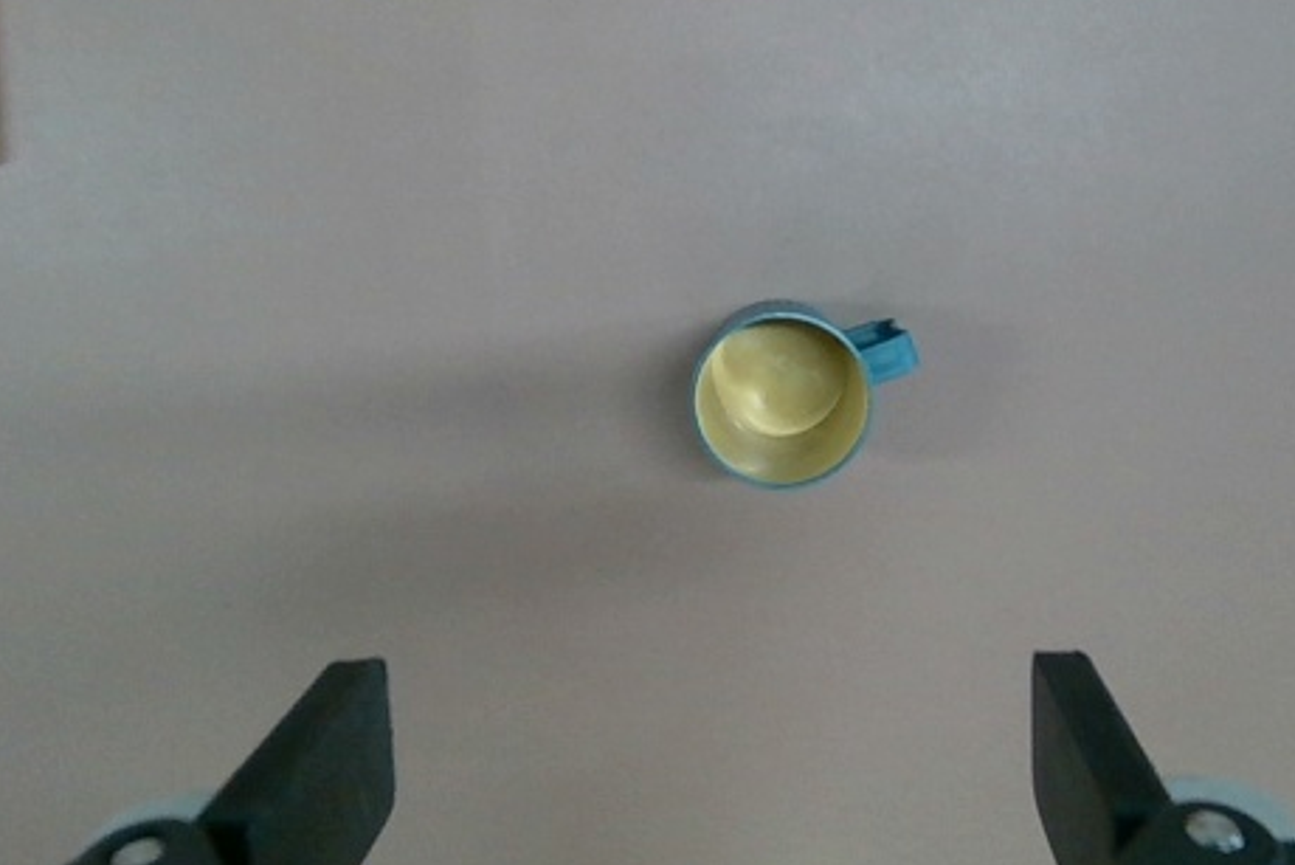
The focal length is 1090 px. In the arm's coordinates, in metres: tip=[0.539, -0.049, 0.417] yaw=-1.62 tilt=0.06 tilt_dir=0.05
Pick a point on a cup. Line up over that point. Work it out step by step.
Cup: at (786, 384)
Where the gripper would land: (761, 346)
Gap right in the picture ≈ 0.013 m
Gap up in the picture ≈ -0.020 m
Picture right, in the arm's axes = (cos(yaw), sin(yaw)) = (cos(-1.62), sin(-1.62)) = (-0.049, -0.999)
Picture up, in the arm's axes = (-sin(yaw), cos(yaw)) = (0.999, -0.049)
Move = gap right · picture right + gap up · picture up = 0.013 · (-0.049, -0.999) + (-0.020) · (0.999, -0.049) = (-0.021, -0.012) m
Goal = tip + move = (0.539, -0.049) + (-0.021, -0.012) = (0.518, -0.061) m
Distance to move = √((-0.021)² + (-0.012)²) = 0.024 m
Lined up already (within 0.02 m)? 0.024 ≥ 0.02, so no
